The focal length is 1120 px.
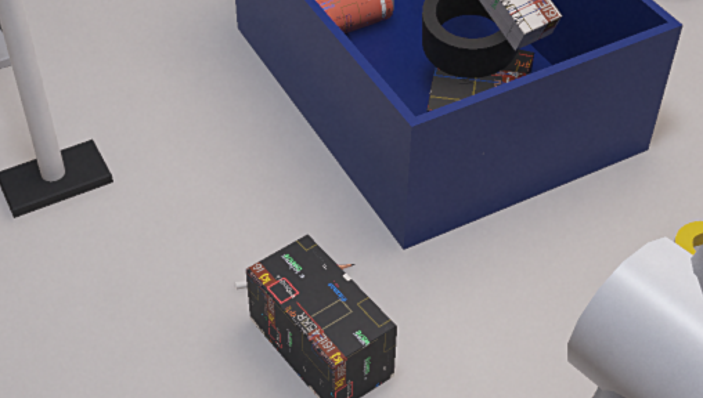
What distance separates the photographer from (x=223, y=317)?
3.501 ft

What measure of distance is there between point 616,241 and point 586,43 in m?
0.233

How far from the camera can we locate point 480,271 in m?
1.109

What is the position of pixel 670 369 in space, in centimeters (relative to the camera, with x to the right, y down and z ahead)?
(13.1, 7.0, 48.0)

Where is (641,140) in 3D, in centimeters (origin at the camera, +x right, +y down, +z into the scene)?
(30.3, -6.2, 120.5)

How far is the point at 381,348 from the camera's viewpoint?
976 mm

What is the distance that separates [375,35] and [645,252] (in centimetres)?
87.9

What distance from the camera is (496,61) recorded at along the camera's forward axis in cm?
118.2

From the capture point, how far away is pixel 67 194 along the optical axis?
116.0 cm

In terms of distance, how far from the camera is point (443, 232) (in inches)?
44.89

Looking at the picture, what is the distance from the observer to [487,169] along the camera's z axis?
1.103 m

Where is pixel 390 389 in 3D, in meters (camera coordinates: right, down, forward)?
(0.035, 0.170, 1.017)

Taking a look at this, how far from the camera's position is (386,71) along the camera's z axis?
130.6cm

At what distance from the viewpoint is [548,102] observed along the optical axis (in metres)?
1.078
